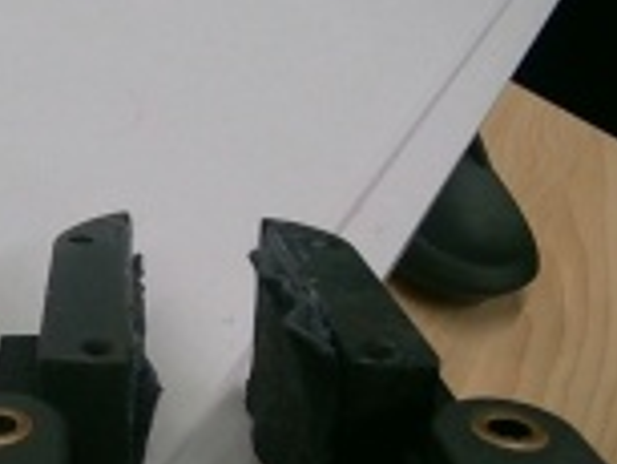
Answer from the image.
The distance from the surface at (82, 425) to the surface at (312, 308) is 2.5 cm.
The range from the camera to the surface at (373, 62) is 19.5 cm.
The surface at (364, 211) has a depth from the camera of 14.7 cm.
